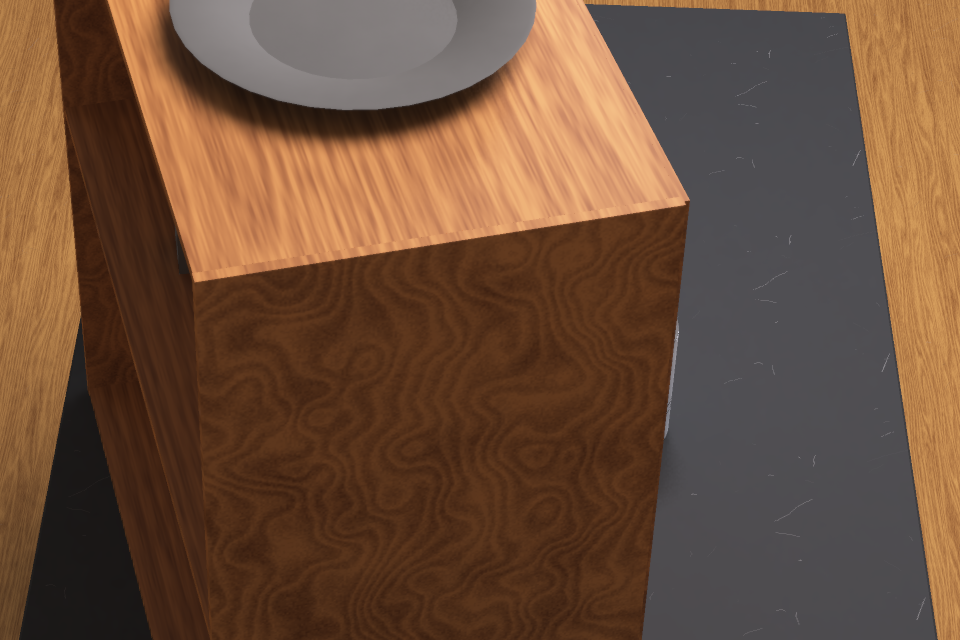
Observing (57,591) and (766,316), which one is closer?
(57,591)

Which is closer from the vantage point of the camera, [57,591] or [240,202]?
[240,202]

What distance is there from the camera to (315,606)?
1528 mm

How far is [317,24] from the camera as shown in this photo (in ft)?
4.940

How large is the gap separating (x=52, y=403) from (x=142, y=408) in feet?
3.051

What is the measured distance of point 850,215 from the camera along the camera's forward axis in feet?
7.452

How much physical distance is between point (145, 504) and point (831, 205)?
66.4 cm

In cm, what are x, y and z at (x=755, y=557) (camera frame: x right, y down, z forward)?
(20.2, 17.4, 197.1)

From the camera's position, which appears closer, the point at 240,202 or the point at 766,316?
the point at 240,202

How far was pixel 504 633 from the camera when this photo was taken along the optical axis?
159.0 cm

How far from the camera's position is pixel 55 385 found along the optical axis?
2984mm

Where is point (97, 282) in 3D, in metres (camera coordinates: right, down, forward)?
(-0.285, -0.028, 2.004)

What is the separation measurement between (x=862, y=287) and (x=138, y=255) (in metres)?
0.688

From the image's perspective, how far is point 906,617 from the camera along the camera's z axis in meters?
1.932

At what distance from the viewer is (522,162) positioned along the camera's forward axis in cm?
142.5

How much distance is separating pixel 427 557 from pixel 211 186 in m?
0.264

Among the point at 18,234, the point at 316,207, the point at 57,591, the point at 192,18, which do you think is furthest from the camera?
the point at 18,234

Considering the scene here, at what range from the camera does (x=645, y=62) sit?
2.425 meters

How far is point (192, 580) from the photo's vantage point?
192.6 cm

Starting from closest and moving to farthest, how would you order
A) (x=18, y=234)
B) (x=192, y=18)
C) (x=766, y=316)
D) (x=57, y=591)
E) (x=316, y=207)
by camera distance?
(x=316, y=207), (x=192, y=18), (x=57, y=591), (x=766, y=316), (x=18, y=234)

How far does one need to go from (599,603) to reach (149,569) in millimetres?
457

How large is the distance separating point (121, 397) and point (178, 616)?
23.2 centimetres

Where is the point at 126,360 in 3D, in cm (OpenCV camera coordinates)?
(-27.1, 3.1, 206.3)
